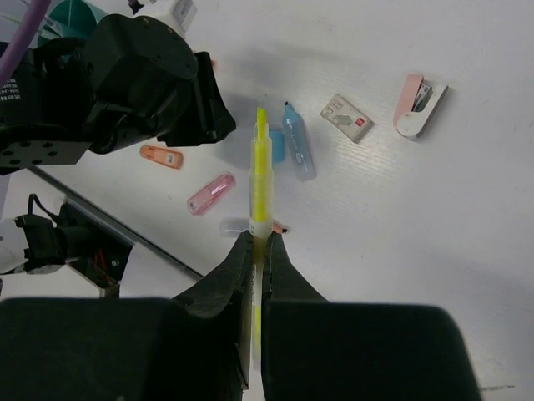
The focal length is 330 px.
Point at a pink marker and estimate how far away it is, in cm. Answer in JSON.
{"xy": [201, 202], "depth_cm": 48.1}
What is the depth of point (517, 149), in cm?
32.2
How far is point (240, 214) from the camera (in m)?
0.466
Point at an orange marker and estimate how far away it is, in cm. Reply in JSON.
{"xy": [165, 156], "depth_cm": 50.9}
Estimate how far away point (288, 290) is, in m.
0.083
